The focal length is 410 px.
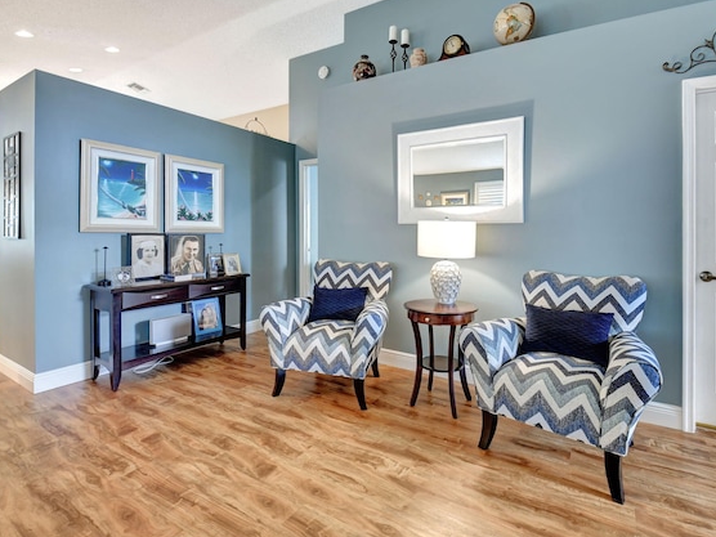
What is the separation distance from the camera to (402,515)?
5.41ft

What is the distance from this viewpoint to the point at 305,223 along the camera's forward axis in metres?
5.15

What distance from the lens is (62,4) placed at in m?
3.56

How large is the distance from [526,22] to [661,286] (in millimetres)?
2084

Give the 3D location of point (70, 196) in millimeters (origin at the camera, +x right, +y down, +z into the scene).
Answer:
(-2167, -545, 3203)

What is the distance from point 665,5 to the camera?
2.63 m

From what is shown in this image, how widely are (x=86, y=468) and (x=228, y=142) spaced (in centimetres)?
328

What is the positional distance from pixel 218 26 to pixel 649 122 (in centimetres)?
385

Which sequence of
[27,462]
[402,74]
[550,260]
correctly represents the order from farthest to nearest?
[402,74], [550,260], [27,462]

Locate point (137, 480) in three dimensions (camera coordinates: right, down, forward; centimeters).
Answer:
(-100, 97, 192)

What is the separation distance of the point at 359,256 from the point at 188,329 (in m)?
1.73

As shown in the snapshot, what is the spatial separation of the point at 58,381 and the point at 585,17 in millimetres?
4747

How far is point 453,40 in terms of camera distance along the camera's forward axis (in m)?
3.26

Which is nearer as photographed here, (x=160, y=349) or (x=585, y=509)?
(x=585, y=509)

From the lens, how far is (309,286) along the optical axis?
5.12 m

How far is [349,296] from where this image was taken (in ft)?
10.3

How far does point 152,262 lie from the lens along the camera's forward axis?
3.64 meters

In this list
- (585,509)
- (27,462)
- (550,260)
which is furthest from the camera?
(550,260)

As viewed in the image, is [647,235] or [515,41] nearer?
[647,235]

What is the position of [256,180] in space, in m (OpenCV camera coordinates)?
(-1.14, -1.00, 4.72)

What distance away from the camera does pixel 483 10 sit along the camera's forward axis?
332 cm

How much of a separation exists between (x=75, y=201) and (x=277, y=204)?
214 centimetres
